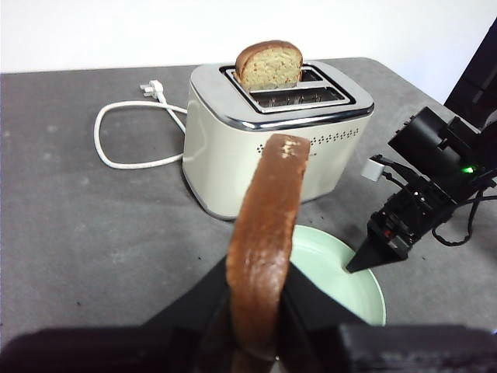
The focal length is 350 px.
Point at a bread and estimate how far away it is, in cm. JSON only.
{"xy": [268, 65], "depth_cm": 46.9}
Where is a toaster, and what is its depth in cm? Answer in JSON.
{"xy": [327, 109], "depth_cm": 45.0}
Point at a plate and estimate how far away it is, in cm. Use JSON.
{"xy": [320, 254], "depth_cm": 48.2}
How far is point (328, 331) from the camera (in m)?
0.061
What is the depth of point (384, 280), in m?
0.502
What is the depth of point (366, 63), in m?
1.094
